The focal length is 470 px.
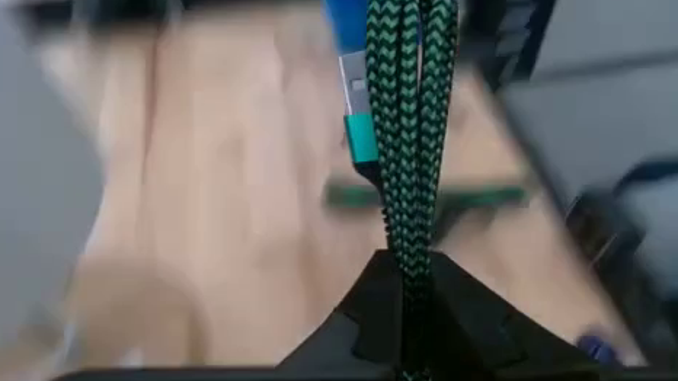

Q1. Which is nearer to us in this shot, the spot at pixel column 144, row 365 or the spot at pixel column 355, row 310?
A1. the spot at pixel column 355, row 310

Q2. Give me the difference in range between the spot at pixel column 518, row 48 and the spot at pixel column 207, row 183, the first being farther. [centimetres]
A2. by 30.3 cm

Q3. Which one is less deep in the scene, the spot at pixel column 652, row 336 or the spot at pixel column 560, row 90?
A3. The spot at pixel column 652, row 336 is the nearer one.

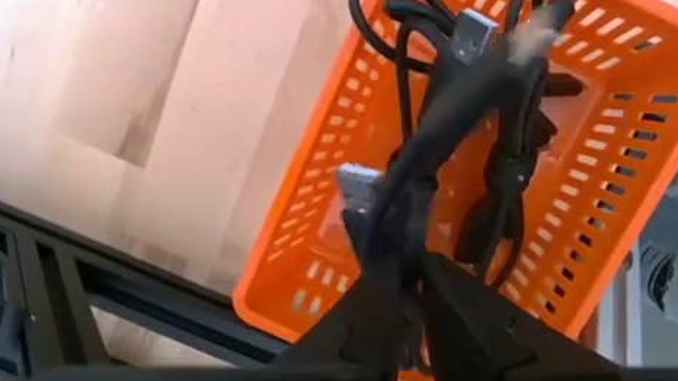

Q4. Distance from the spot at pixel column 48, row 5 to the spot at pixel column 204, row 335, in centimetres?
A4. My estimate is 17.2 cm.

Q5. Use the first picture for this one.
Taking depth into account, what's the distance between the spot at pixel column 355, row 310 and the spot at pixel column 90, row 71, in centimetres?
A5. Straight line: 57.8 cm.

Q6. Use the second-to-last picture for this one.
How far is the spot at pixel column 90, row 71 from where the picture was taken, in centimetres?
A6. Looks like 55.4 cm.

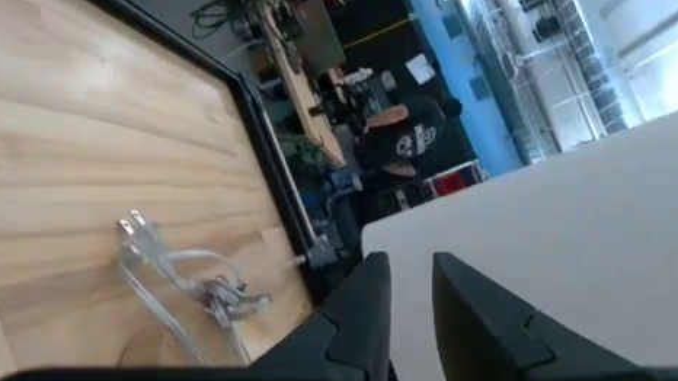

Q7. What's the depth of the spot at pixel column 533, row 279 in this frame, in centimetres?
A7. Its depth is about 24.6 cm.

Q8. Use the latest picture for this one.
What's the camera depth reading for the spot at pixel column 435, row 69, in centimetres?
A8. 489.2 cm.

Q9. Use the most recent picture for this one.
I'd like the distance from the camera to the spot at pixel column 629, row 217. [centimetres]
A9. It's about 24.4 cm away.

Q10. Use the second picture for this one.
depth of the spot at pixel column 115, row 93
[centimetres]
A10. 23.1 cm, roughly.

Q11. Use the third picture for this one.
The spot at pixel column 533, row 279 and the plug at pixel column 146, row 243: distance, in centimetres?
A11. I get 28.1 cm.

